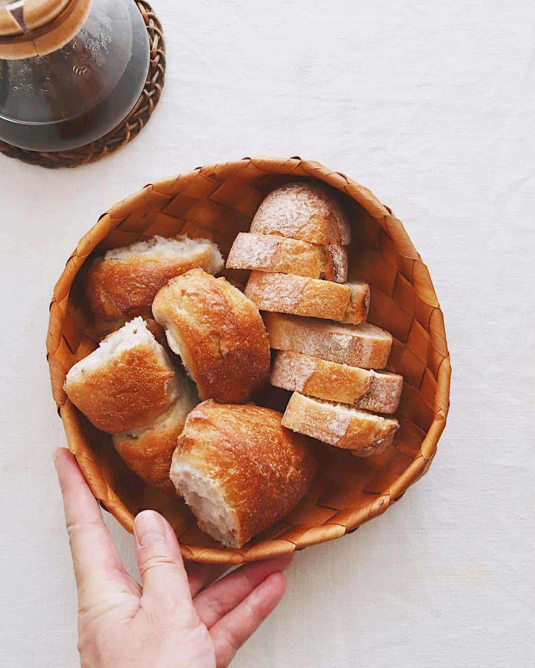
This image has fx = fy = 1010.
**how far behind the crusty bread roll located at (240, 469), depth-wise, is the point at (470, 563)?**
0.083 m

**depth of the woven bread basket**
0.588 m

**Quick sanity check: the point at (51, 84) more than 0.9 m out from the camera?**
no

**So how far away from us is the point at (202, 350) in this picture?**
0.536 m

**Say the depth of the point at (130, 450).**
0.553 m

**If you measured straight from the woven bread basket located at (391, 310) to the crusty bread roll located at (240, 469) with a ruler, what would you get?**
0.137 m

